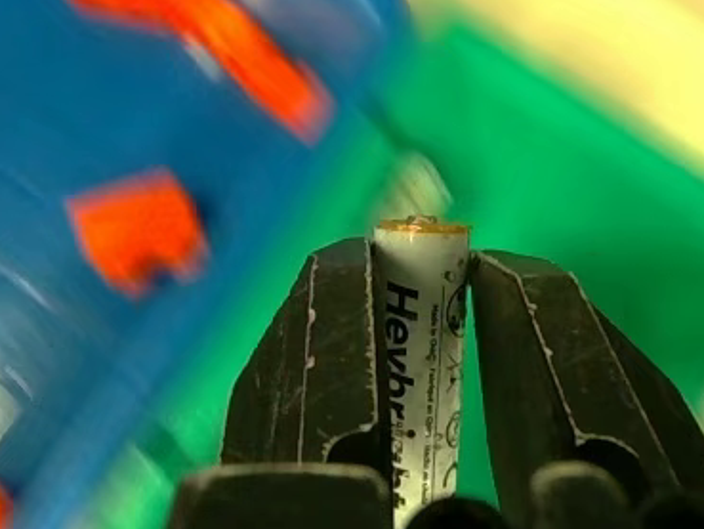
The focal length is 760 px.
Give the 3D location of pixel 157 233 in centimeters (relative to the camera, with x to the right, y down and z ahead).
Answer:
(-5.5, -0.9, 21.4)

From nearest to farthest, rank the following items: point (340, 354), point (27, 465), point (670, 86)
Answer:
point (340, 354), point (27, 465), point (670, 86)

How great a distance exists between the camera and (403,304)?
0.104 meters

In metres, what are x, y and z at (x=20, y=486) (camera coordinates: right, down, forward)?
(-0.087, 0.058, 0.200)

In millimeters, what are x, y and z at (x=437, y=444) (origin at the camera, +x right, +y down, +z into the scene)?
(13, 27, 112)

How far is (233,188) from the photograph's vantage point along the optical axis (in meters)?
0.219

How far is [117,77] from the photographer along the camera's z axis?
0.223m

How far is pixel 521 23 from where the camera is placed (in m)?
0.238

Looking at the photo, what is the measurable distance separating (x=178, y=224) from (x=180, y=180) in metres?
0.014

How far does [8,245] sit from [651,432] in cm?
19.5

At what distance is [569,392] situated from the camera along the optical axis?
2.68 inches

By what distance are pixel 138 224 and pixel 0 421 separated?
6.4cm

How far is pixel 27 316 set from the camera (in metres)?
0.211

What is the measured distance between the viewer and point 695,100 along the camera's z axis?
242 millimetres

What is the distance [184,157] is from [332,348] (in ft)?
0.531

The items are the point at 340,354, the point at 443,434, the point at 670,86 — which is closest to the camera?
the point at 340,354

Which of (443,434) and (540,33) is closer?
(443,434)

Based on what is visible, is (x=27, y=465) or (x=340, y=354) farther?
(x=27, y=465)

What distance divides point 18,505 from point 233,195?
0.100 m

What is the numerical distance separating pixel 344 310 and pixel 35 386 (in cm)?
15.9

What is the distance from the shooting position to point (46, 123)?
0.220 m

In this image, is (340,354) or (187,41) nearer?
(340,354)

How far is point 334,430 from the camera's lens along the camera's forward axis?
62mm
